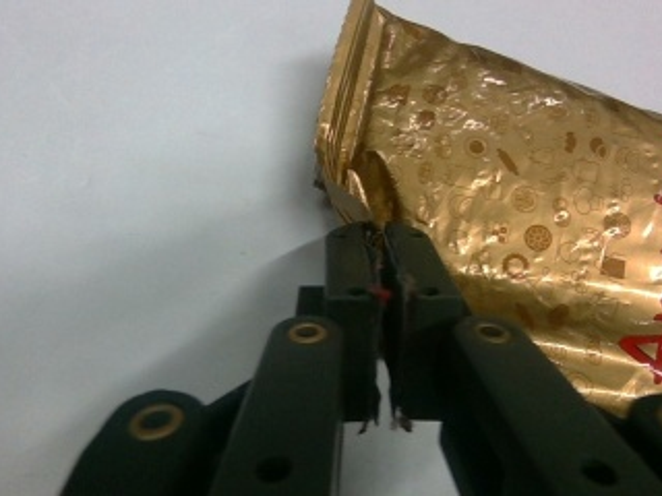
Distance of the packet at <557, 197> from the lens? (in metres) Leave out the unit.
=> 0.09
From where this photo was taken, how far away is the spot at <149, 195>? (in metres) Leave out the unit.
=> 0.11
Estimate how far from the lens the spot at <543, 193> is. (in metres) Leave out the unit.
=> 0.09
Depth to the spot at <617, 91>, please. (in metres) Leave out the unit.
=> 0.16
